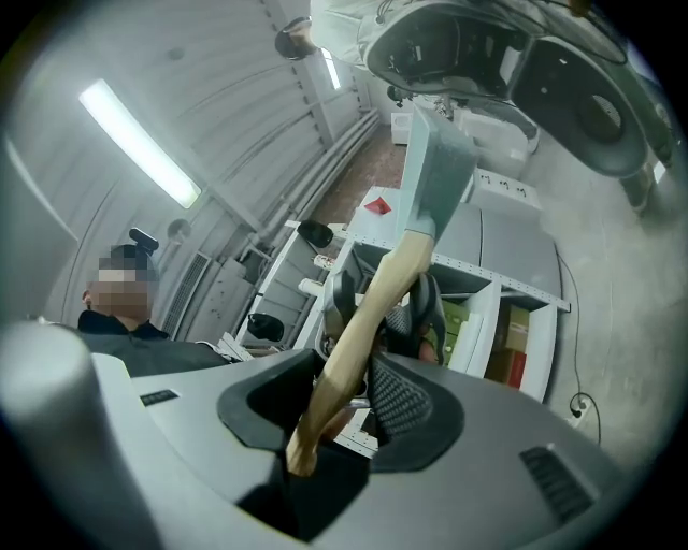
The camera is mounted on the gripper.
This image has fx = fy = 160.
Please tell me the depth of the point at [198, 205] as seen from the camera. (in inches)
46.4 inches.
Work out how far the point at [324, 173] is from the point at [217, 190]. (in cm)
154.2 centimetres.
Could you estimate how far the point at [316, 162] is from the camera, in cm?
241.8 centimetres.
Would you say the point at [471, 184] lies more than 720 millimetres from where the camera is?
Yes.
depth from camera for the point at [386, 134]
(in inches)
115.5 inches.
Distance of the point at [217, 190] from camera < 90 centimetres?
No.
